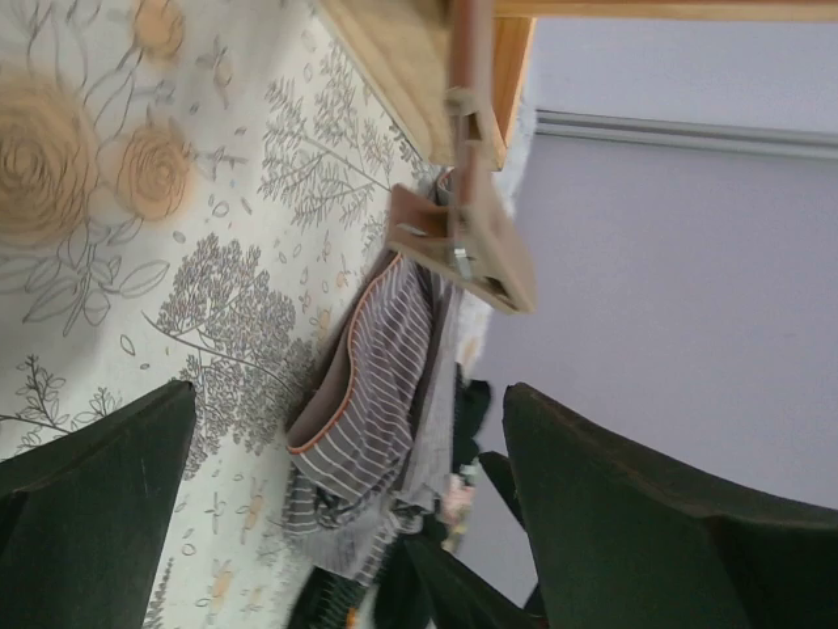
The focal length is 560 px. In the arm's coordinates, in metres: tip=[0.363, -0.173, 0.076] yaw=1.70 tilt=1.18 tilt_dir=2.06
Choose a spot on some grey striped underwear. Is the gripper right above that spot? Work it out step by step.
Grey striped underwear: pixel (368, 438)
Spot straight below the gripper: (142, 335)
Offset right in the picture: about 0.104 m
Offset up in the picture: about -0.117 m
Picture right, in the arm's axes = (cos(yaw), sin(yaw)) = (cos(1.70), sin(1.70)) = (-0.129, 0.992)
Picture up, in the arm's axes = (-sin(yaw), cos(yaw)) = (-0.992, -0.129)
Move = offset right * picture right + offset up * picture up = 0.104 * (-0.129, 0.992) + (-0.117) * (-0.992, -0.129) = (0.103, 0.118) m
Target = tip + move = (0.363, -0.173) + (0.103, 0.118) = (0.466, -0.055) m
Distance to move = sqrt(0.103^2 + 0.118^2) = 0.157 m
Lined up (within 0.02 m)? 0.157 >= 0.02, so no
